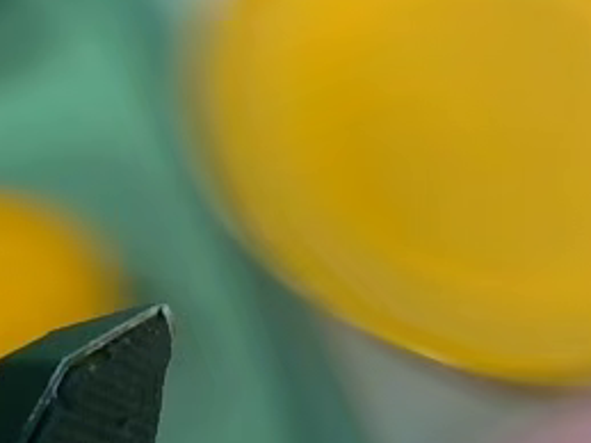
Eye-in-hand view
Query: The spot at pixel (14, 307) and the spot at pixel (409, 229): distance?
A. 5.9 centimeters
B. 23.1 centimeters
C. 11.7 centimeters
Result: C
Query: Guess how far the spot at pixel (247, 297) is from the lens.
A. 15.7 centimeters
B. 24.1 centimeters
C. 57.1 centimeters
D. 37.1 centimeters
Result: B
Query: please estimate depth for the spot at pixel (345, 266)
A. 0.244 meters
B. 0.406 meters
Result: A
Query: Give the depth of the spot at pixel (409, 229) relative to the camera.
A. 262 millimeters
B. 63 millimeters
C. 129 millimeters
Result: A
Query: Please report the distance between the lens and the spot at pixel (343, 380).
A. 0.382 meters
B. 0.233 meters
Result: B
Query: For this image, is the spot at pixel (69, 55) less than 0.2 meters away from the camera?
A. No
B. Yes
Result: A
